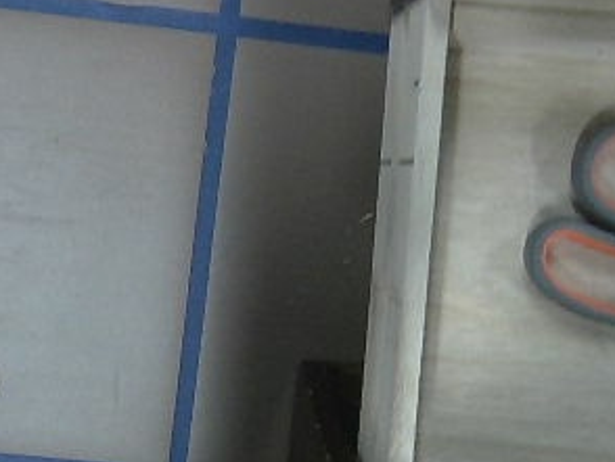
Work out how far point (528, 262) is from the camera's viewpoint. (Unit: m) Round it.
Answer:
0.39 metres.
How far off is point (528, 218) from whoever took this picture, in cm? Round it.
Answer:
39 centimetres.
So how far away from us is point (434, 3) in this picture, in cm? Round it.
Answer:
33 centimetres.
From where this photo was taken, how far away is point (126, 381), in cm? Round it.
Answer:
51 centimetres.
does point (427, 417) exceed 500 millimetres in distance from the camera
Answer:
No.
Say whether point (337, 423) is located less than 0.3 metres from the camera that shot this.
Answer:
No.
